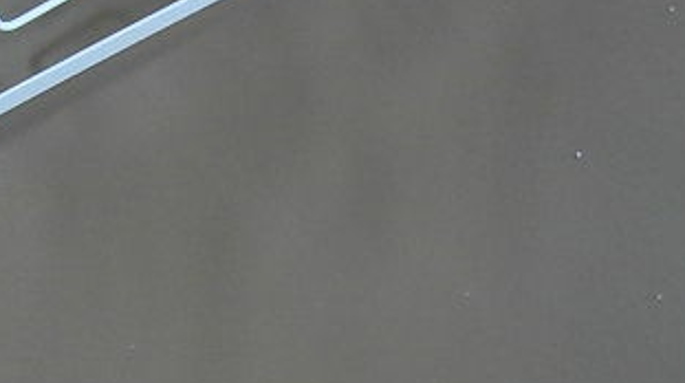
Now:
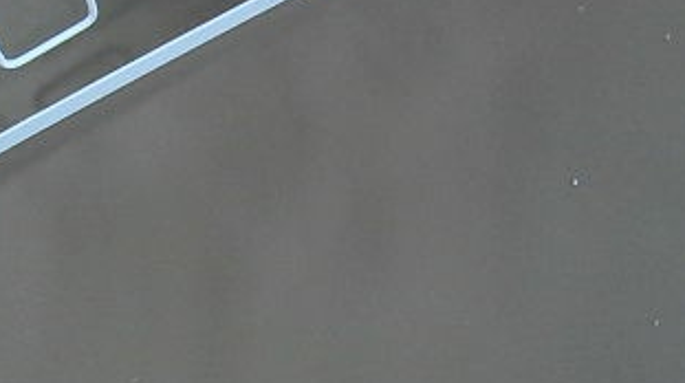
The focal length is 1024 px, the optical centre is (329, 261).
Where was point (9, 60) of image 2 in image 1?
[5, 22]
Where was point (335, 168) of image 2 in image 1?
[335, 136]
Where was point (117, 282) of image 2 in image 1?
[114, 249]
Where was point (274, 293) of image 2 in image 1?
[272, 262]
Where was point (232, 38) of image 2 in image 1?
[231, 4]
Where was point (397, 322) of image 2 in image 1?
[396, 292]
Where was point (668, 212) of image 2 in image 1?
[668, 185]
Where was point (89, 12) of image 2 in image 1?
out of view
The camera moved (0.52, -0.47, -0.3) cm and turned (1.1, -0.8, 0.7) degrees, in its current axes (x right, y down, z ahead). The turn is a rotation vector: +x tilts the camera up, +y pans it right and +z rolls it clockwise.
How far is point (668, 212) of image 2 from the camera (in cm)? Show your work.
In image 1: (668, 185)
Lens distortion: small
Without the rotation = (668, 185) rotated by (-1.1, 0.8, -0.7) degrees = (683, 200)
Shift in x = 683 - 668 = 15 px
Pixels from centre = 683 - 329 = 354 px
Depth = (focal length * move right - pixels from centre * move ahead) / shift = (1024 * 0.52 - 354 * (-0.3)) / 15 = (532.48 - (-106.2)) / 15 = 638.68 / 15 = 42.6 cm
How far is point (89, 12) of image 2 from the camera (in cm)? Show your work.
In image 1: out of view, so can't triangulate
Depth: about 42.4 cm
